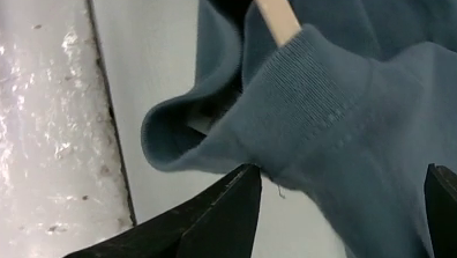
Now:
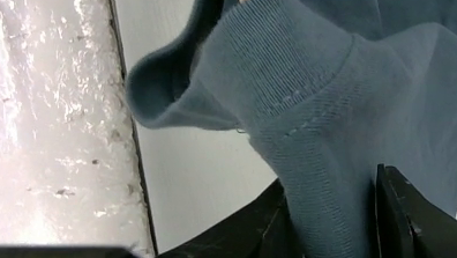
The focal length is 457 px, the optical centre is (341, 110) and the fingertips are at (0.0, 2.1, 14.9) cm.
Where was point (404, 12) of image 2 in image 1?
[391, 38]
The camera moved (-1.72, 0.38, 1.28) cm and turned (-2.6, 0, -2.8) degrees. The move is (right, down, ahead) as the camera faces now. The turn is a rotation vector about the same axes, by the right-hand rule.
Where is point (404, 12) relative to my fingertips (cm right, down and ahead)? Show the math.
In image 1: (391, 38)
Lens distortion: small
With the camera's turn undone = (391, 38) rotated by (2.6, 0, 2.8) degrees = (395, 19)
Shift in x = 395 - 404 = -9 px, too small to triangulate
Estimated depth ≈ 36.4 cm
Right of the camera = (x - centre x) × depth / focal length = (404 - 341) × 36.4 / 457 = 5.0 cm
Down from the camera = (y - centre y) × depth / focal length = (12 - 110) × 36.4 / 457 = -7.8 cm
From the fingertips = (right, down, depth) - fingertips = (5.0, -7.8, 36.4) - (0.0, 2.1, 14.9) = (5.0, -9.9, 21.5) cm
If I closed now, would that point be between the fingertips? no
